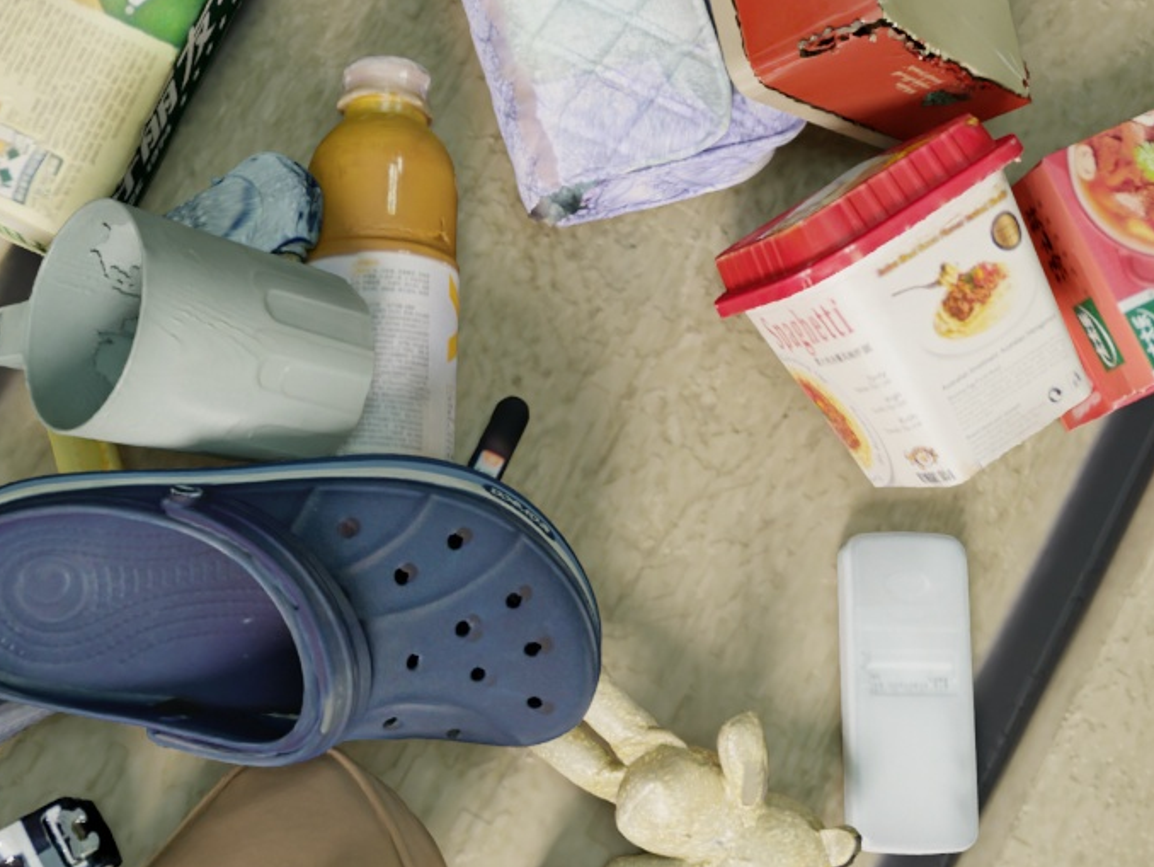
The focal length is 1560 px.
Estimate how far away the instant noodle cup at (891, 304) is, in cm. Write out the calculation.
Edges: (724, 316), (1010, 136)
Physical size ≈ 14.1 cm
Size in pixels = sqrt((1010 - 724)^2 + (316 - 136)^2) = 338 px
Distance from the camera = focal length * physical size / size in pixels = 1560 * 14.1 / 338 = 65.1 cm
